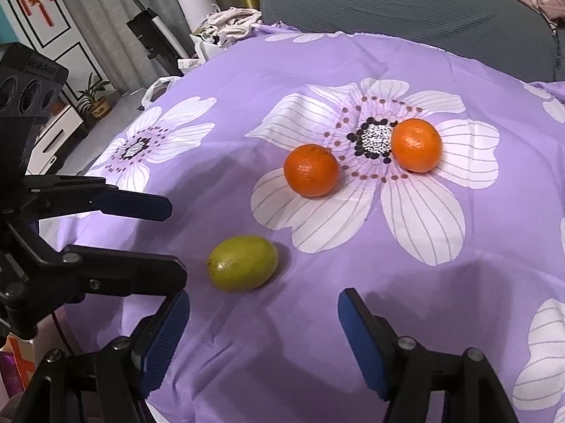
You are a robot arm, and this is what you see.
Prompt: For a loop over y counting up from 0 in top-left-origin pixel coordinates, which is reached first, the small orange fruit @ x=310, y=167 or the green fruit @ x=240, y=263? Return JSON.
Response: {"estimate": "the small orange fruit"}

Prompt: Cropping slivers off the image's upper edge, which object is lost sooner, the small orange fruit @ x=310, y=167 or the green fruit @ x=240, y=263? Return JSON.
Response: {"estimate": "the small orange fruit"}

